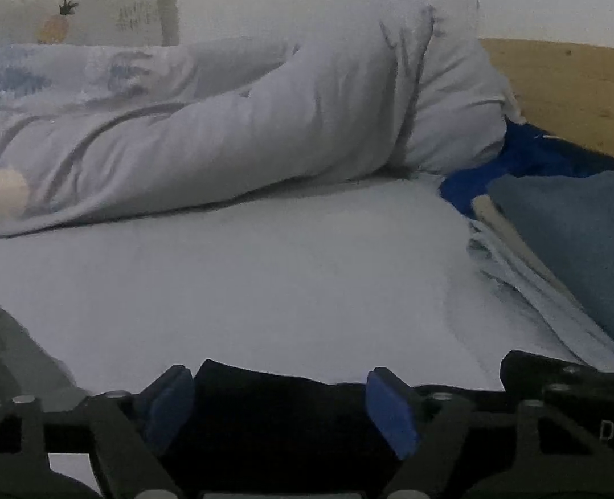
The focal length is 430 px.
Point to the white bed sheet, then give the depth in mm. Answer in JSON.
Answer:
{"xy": [270, 285], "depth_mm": 396}

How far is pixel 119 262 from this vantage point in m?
0.421

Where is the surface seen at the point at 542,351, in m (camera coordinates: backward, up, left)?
(-0.314, -0.082, -0.199)

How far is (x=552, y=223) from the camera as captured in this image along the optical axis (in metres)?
0.352

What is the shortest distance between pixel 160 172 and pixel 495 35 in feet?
4.013

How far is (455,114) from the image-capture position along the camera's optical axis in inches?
29.90

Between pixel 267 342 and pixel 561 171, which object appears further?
pixel 561 171

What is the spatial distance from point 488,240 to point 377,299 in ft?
0.431

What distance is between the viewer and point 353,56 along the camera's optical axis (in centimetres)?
66.4

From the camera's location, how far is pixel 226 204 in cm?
61.0

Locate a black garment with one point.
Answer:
[274, 419]

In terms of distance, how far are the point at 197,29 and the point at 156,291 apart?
0.906 m

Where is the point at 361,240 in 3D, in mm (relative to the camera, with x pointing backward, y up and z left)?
(-515, 11, -66)

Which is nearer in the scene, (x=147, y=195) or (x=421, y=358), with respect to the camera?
(x=421, y=358)

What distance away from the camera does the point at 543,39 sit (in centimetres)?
100.6

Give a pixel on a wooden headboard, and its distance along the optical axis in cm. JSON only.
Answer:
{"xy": [612, 97], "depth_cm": 79.7}

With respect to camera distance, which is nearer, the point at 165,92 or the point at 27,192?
the point at 27,192

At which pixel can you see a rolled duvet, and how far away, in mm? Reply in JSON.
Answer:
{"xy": [156, 138], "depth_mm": 529}

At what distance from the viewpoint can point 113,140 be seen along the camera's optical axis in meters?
0.519

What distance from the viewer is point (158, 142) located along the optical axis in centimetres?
52.7

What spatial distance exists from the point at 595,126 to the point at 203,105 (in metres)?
0.920
